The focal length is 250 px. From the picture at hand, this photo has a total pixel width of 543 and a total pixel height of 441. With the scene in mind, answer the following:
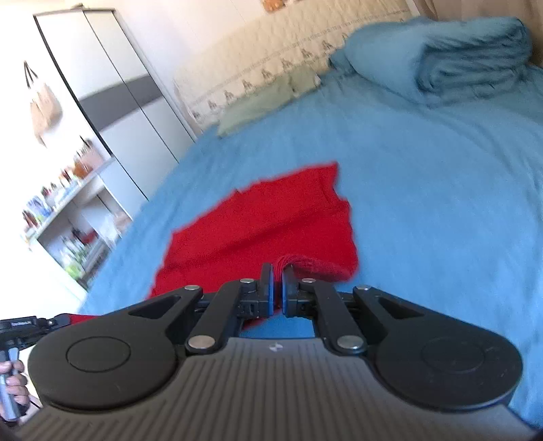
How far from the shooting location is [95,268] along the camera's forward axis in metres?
1.172

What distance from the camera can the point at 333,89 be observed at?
42.36 inches

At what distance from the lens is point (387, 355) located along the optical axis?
0.163 ft

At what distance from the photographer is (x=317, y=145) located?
2.220 feet

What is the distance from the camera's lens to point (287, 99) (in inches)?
49.88

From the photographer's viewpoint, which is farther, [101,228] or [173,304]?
[101,228]

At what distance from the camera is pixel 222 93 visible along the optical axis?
1.705m

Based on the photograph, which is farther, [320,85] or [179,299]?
[320,85]

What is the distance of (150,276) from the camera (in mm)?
583

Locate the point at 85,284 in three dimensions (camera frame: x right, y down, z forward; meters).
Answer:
(-1.090, 0.407, 1.092)

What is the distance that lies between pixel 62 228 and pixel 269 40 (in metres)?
1.854

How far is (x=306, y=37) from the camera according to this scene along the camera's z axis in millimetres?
1378

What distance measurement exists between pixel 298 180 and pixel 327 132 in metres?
0.245

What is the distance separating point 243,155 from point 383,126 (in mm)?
552

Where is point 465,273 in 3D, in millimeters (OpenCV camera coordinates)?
(214, 68, 221)

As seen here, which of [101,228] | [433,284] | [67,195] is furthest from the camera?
[101,228]

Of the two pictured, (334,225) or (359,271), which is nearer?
(359,271)

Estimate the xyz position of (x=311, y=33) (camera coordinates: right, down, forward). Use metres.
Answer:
(0.230, -1.194, 1.355)

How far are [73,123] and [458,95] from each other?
178.9 cm

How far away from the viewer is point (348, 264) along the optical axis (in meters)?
0.324

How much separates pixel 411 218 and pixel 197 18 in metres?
2.072

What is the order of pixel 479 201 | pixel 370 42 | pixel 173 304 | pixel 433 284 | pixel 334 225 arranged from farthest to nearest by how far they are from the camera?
1. pixel 370 42
2. pixel 334 225
3. pixel 479 201
4. pixel 433 284
5. pixel 173 304

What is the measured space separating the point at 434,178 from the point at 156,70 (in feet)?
7.306
